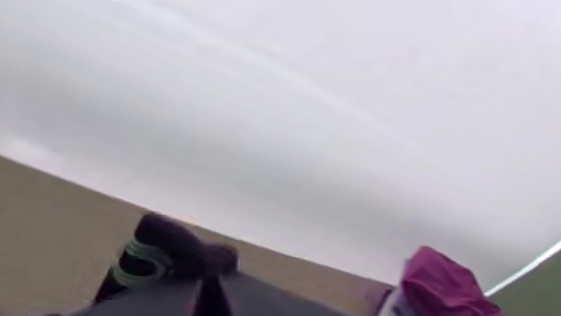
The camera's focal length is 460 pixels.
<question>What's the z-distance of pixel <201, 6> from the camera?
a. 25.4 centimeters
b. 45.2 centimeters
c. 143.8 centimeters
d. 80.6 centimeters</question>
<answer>b</answer>
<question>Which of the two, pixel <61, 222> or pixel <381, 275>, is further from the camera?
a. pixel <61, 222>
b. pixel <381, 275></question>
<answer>b</answer>
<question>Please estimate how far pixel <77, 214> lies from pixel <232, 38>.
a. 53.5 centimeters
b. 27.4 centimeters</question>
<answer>b</answer>
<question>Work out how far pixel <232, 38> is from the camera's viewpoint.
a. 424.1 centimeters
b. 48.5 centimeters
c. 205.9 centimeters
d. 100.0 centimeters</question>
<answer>b</answer>
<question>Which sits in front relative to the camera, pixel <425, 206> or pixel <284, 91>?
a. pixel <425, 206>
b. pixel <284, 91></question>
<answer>b</answer>
